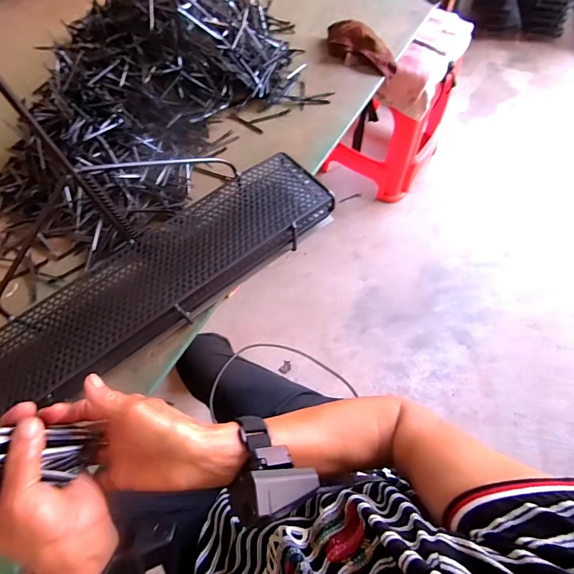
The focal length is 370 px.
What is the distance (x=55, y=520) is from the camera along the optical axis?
9.75 inches

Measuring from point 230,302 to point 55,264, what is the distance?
58.0 cm

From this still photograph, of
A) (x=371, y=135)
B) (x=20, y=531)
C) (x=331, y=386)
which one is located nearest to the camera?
(x=20, y=531)

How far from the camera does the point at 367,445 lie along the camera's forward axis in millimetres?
345

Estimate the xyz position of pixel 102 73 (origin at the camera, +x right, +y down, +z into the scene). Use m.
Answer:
(-0.349, -0.405, 0.696)

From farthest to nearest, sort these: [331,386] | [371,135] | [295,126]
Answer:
[371,135]
[331,386]
[295,126]

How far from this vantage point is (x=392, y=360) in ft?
3.579

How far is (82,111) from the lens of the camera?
0.692 metres

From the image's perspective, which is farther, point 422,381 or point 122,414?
point 422,381

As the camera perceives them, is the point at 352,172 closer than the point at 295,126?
No

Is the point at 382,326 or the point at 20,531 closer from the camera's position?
the point at 20,531

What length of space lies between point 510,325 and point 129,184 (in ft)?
3.575

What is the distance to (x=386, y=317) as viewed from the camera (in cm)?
112.8

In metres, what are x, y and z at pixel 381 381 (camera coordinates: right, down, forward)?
(0.280, 0.278, 1.087)

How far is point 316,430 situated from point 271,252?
34.4 cm

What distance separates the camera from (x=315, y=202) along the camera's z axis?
23.74 inches

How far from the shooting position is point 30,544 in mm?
238

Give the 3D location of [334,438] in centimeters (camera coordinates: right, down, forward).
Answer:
(4.4, 13.9, 33.7)

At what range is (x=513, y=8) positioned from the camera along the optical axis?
55.15 inches

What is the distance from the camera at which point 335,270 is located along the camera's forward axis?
3.949 ft

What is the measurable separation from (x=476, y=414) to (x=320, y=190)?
831mm

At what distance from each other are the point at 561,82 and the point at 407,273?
942 mm

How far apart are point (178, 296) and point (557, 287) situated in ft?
3.639
